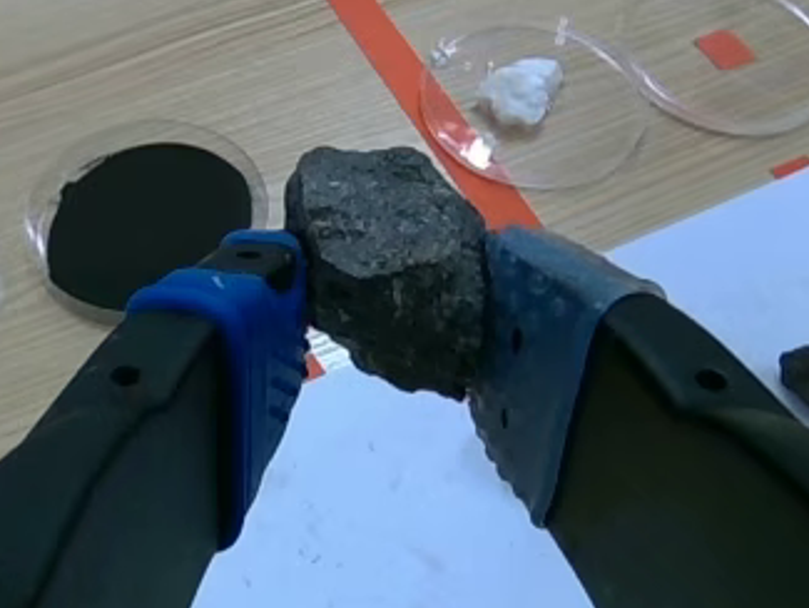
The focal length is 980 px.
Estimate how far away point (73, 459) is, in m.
0.09
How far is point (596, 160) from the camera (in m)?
0.38
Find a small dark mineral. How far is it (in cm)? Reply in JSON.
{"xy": [392, 242], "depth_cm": 13.8}
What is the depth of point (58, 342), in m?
0.34
